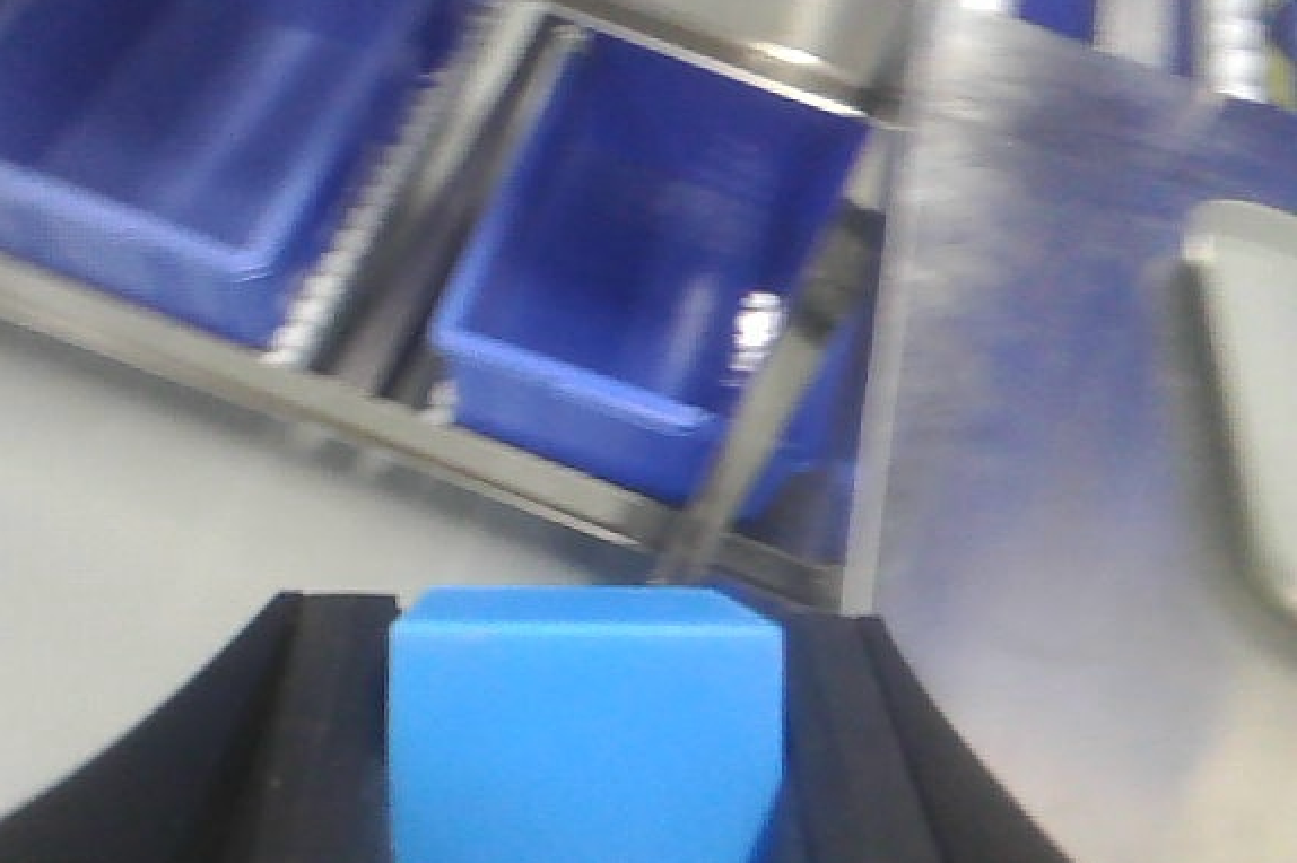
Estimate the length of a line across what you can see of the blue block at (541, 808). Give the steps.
Physical span ≈ 3.3 cm
Edge pixels: (392, 806), (770, 812)
Span in pixels = √((770 − 392)² + (812 − 806)²) = 378 px
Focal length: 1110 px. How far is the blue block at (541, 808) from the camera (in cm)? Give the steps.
Distance = focal length × physical span / span in pixels = 1110 × 3.3 / 378 = 9.7 cm
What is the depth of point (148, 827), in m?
0.077
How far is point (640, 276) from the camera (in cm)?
109.9
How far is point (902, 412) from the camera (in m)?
0.418
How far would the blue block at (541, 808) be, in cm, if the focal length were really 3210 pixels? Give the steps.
Distance = focal length × physical span / span in pixels = 3210 × 3.3 / 378 = 28.0 cm
